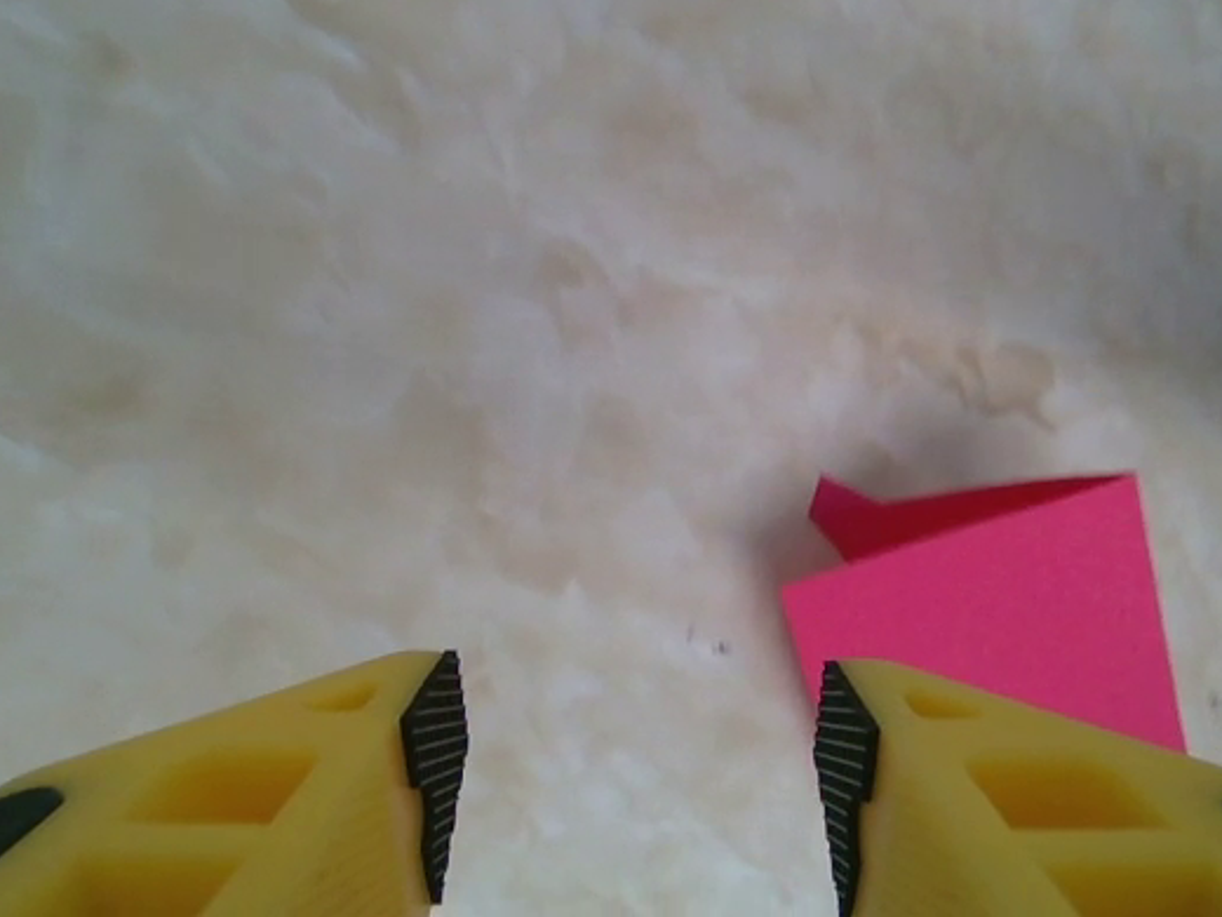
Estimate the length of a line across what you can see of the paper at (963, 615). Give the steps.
Actual size ~ 9.4 cm
Edges: (783, 618), (1162, 612)
Size in the image = sqrt((1162 - 783)**2 + (618 - 612)**2) = 379 px
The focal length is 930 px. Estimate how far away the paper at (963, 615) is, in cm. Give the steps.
Depth = focal length * actual size / size in the image = 930 * 9.4 / 379 = 23.1 cm
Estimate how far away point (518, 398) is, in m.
0.241
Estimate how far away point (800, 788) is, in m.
0.248
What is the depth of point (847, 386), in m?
0.274
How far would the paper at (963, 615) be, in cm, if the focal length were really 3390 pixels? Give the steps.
Depth = focal length * actual size / size in the image = 3390 * 9.4 / 379 = 84.1 cm
